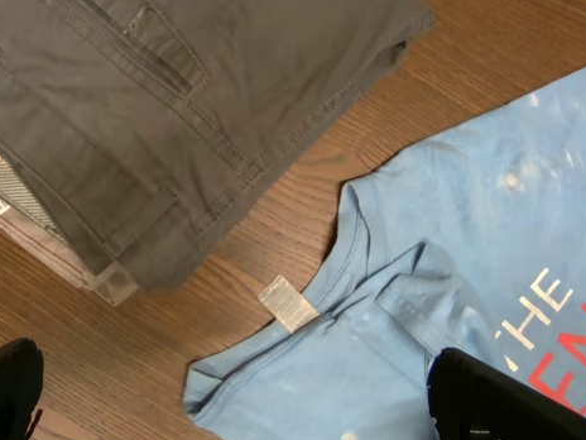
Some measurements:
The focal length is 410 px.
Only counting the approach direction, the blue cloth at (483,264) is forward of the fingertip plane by 8.4 inches.
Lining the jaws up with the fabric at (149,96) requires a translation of 2.1 inches to the left and 1.1 inches up.
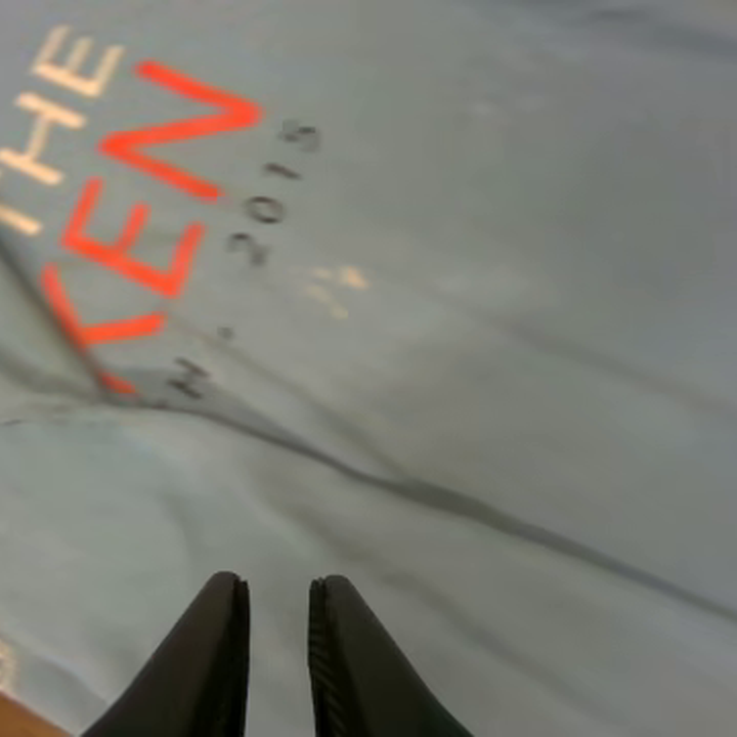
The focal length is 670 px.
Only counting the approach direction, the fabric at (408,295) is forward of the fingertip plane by 6.3 inches.
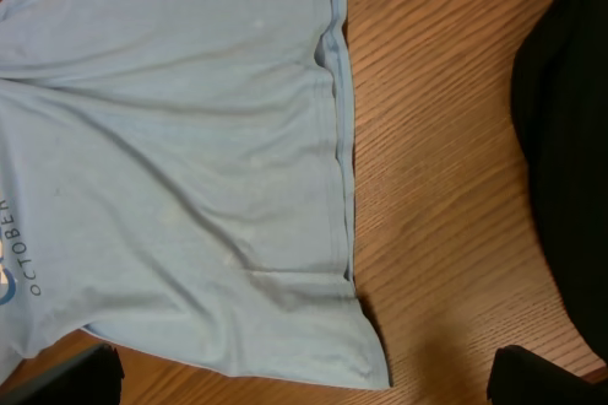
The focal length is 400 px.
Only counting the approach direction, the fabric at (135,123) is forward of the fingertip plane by 13.1 inches.
